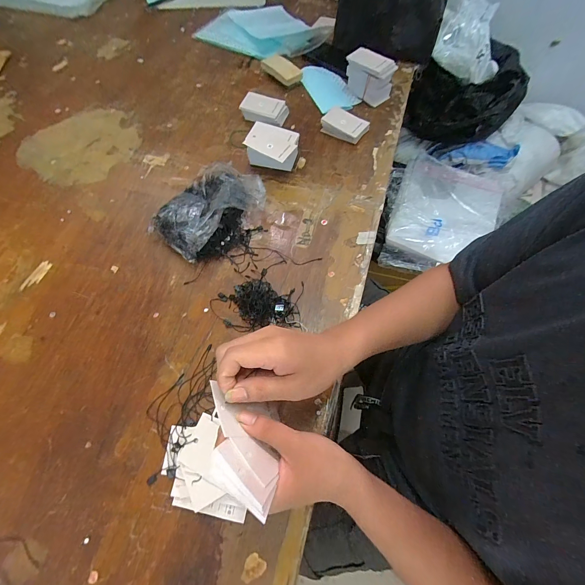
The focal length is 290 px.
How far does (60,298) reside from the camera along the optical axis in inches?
16.71

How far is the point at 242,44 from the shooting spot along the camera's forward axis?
2.280ft

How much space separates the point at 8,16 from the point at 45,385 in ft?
3.45

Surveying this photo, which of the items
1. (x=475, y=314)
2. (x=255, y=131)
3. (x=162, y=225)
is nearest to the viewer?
(x=475, y=314)

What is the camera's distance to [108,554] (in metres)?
0.30

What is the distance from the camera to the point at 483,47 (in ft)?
2.99

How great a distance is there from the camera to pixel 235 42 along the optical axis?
70.7 cm

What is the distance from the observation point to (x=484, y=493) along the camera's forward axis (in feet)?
0.83

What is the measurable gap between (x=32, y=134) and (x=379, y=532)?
2.856 ft

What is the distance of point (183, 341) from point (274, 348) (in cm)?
20.8

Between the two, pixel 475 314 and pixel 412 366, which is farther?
pixel 412 366

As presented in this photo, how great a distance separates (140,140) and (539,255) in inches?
26.10

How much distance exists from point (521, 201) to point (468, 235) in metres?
0.48

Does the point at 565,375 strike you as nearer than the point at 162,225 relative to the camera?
Yes

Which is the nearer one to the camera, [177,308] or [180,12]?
[177,308]

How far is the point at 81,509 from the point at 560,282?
509 mm

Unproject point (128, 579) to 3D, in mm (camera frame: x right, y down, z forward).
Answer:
(-166, 291, 290)

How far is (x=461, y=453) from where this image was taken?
288 millimetres

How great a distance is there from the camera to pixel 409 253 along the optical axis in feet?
2.95

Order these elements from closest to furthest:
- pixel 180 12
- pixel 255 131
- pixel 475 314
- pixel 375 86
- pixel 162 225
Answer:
pixel 475 314
pixel 162 225
pixel 255 131
pixel 375 86
pixel 180 12

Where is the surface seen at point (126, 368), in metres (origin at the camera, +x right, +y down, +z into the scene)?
(-0.222, 0.101, 0.383)

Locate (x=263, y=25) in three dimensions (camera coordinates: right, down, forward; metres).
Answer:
(-0.070, -0.655, 0.704)

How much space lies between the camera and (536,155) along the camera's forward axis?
1.08 m
